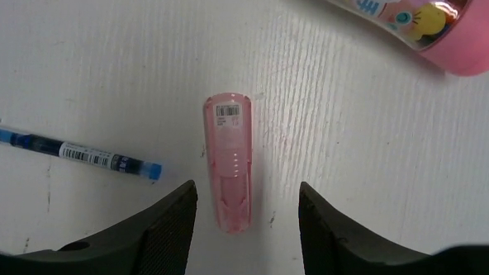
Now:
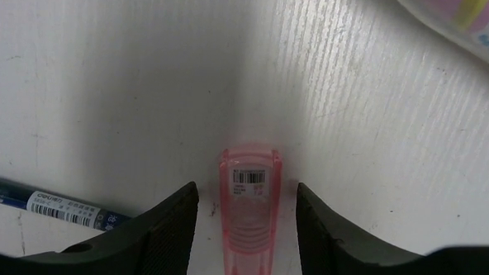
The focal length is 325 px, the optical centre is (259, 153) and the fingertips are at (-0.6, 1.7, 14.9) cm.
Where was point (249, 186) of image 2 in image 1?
[228, 118]
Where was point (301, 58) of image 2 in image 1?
[257, 33]
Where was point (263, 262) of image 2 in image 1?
[244, 183]
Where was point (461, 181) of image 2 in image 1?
[383, 115]
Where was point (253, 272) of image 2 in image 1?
[237, 193]
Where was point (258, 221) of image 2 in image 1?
[237, 147]
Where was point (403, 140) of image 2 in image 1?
[336, 87]
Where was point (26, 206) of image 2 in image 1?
[58, 151]
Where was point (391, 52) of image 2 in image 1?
[315, 27]
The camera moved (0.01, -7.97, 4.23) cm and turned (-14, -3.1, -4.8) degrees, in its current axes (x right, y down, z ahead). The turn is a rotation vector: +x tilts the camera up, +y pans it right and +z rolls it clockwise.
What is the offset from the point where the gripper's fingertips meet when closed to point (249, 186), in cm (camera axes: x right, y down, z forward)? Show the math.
Match in image 1: (228, 118)
Lens distortion: small
With the camera's turn undone = (228, 118) rotated by (14, 3.1, 4.8) degrees = (251, 32)
Parallax in y = 32 - 186 = -154 px
Pixels from centre = 32 - 153 = -121 px
Depth = (focal length * move down - pixels from centre * move ahead) / parallax = (325 * (-7.97) - (-121) * 4.23) / (-154) = (-2590.25 - (-511.83)) / (-154) = -2078.42 / (-154) = 13.5 cm
Right of the camera = (x - centre x) * depth / focal length = (249 - 259) * 13.5 / 325 = -0.4 cm
Down from the camera = (y - centre y) * depth / focal length = (186 - 153) * 13.5 / 325 = 1.4 cm
From the fingertips = (right, down, depth) - fingertips = (-0.4, 1.4, 13.5) - (-0.6, 1.7, 14.9) = (0.2, -0.3, -1.4) cm
Between the fingers? maybe
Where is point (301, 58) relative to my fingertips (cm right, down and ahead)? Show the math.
Match in image 1: (257, 33)
Lens distortion: small
With the camera's turn undone = (257, 33) rotated by (14, 3.1, 4.8) degrees = (291, -68)
Parallax in y = -68 - 58 = -126 px
Pixels from centre = -68 - 153 = -221 px
Depth = (focal length * move down - pixels from centre * move ahead) / parallax = (325 * (-7.97) - (-221) * 4.23) / (-126) = (-2590.25 - (-934.83)) / (-126) = -1655.42 / (-126) = 13.1 cm
Right of the camera = (x - centre x) * depth / focal length = (301 - 259) * 13.1 / 325 = 1.7 cm
Down from the camera = (y - centre y) * depth / focal length = (58 - 153) * 13.1 / 325 = -3.8 cm
From the fingertips = (right, down, depth) - fingertips = (1.7, -3.8, 13.1) - (-0.6, 1.7, 14.9) = (2.3, -5.5, -1.8) cm
Between the fingers? no
